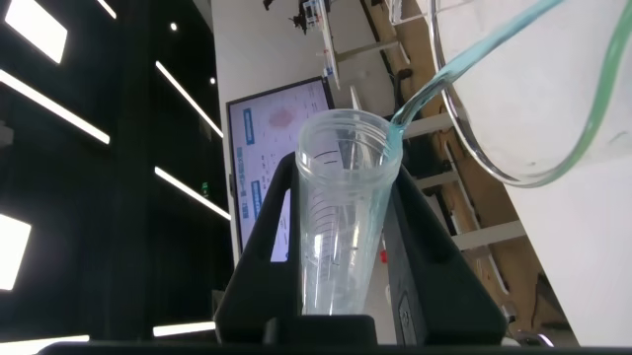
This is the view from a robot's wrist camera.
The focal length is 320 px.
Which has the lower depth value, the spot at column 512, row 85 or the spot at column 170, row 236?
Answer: the spot at column 512, row 85
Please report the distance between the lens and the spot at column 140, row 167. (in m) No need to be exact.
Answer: 4.6 metres
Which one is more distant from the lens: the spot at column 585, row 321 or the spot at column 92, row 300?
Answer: the spot at column 92, row 300
